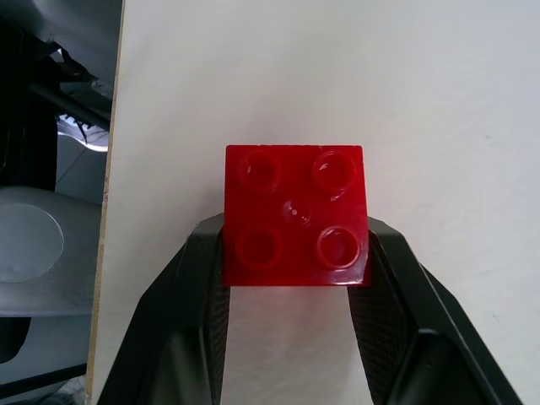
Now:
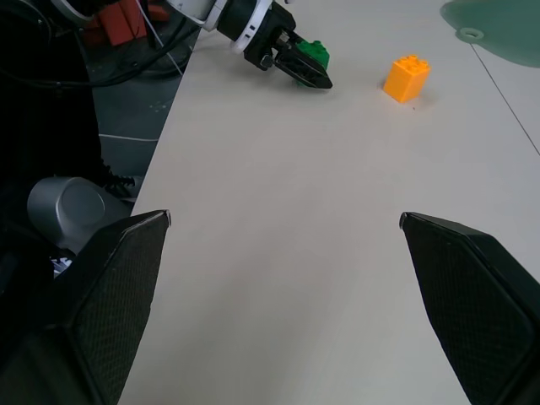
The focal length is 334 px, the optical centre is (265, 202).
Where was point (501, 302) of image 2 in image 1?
on the gripper
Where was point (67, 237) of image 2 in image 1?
[47, 21]
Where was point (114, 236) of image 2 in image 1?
on the gripper
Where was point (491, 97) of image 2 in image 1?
out of view
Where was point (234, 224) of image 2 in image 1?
out of view
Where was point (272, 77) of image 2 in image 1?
out of view
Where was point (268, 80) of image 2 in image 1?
out of view
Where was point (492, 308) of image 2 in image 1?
on the gripper
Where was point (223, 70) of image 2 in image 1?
out of view
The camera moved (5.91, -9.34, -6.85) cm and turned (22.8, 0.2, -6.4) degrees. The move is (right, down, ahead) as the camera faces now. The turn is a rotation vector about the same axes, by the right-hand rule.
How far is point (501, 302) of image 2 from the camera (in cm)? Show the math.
Match in image 1: it moves with the camera, so can't triangulate
Depth: about 6.0 cm
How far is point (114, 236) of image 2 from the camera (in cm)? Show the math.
Match in image 1: it moves with the camera, so can't triangulate
Depth: about 7.2 cm
